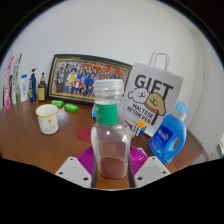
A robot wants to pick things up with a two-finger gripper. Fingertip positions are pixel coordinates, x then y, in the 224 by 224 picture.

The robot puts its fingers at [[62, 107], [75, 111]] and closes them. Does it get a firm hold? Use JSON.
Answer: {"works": true}

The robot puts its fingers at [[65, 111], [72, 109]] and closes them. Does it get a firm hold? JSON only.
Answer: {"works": false, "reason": "finger_hits_object"}

